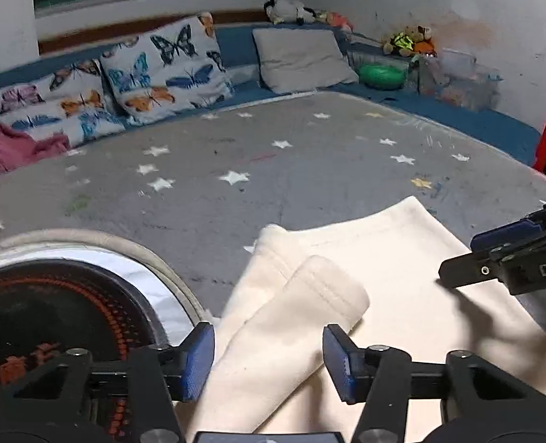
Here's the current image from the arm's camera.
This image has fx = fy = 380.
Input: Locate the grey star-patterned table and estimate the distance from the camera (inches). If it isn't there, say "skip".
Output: column 267, row 147, 16.8 inches
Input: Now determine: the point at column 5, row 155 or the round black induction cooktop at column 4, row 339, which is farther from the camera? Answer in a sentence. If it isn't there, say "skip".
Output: In terms of distance to the camera, between the point at column 5, row 155 and the round black induction cooktop at column 4, row 339 the larger belongs to the point at column 5, row 155.
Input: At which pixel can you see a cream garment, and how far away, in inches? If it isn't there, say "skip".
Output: column 394, row 269, 9.3 inches
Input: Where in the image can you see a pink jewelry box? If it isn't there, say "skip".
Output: skip
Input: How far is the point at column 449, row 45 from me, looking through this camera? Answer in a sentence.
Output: From where the picture was taken, the point at column 449, row 45 is about 75.6 inches away.
